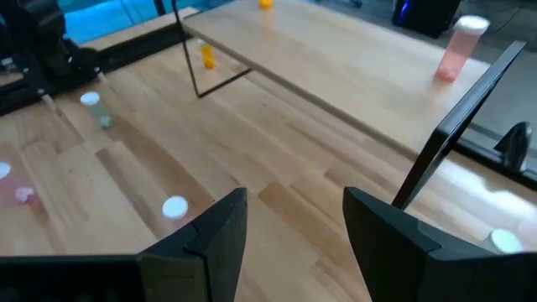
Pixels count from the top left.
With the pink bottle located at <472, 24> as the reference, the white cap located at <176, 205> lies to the left in the picture.
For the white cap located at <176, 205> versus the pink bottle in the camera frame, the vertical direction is down.
